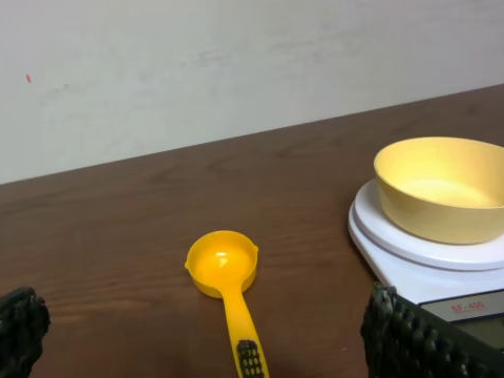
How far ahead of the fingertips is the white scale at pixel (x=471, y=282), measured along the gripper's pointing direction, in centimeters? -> 12.7cm
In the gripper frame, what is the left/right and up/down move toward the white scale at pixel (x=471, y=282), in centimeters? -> 20.0cm right / 10.3cm down
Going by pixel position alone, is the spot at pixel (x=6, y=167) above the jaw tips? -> yes
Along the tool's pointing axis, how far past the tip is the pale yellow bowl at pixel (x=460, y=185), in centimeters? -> 21.7cm
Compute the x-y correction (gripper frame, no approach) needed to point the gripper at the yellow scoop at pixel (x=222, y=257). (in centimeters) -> 1.5cm right / 13.6cm down
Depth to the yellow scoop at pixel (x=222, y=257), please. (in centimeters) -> 33.6cm
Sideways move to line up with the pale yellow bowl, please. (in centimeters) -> 23.8cm right
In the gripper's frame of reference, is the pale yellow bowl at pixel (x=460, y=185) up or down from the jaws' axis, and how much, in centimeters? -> 6.4cm down
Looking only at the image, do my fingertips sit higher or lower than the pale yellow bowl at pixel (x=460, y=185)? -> lower
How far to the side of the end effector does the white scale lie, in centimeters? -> 20.0cm right
